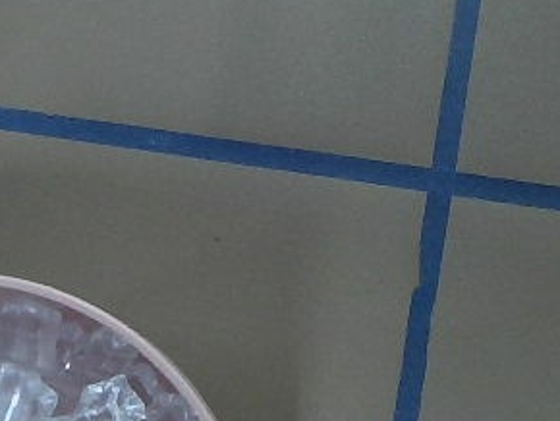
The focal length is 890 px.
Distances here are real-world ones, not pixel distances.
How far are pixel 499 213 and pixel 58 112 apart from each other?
0.635 feet

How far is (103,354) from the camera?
0.330 m

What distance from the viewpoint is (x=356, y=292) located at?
0.374 meters

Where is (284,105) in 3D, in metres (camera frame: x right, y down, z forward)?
(0.002, -0.045, 0.380)

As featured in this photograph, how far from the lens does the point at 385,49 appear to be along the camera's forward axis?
377mm

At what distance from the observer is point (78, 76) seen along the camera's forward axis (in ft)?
1.278

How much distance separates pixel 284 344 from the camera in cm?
37.6

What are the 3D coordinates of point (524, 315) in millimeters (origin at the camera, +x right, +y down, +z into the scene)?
(100, 43, 368)

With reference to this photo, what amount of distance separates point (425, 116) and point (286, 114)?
0.059m

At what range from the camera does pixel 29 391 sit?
0.324 meters

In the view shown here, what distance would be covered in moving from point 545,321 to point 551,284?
15 mm

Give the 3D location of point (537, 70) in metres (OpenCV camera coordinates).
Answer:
(0.107, -0.058, 0.371)

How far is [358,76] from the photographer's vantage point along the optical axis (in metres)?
0.378

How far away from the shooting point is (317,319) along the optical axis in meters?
0.375

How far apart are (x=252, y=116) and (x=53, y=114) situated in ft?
0.288

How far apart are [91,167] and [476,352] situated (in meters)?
0.181

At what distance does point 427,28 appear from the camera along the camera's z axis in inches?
14.81

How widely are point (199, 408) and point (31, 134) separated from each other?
167mm
